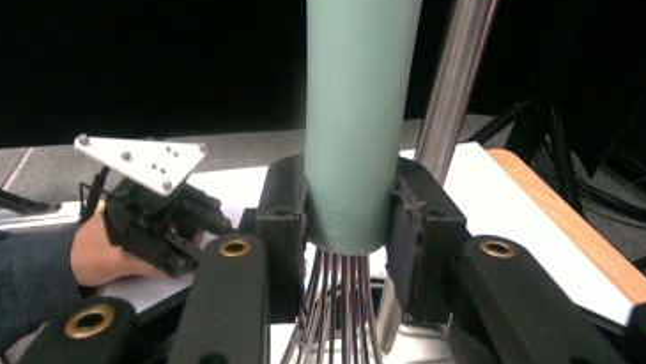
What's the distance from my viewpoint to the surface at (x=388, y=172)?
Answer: 9.3 cm
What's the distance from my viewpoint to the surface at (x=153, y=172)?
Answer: 26.9 cm
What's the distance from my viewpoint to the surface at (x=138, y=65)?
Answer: 112.2 cm
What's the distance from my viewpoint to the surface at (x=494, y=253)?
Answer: 7.3 cm
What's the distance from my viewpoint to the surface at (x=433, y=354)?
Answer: 32.5 cm
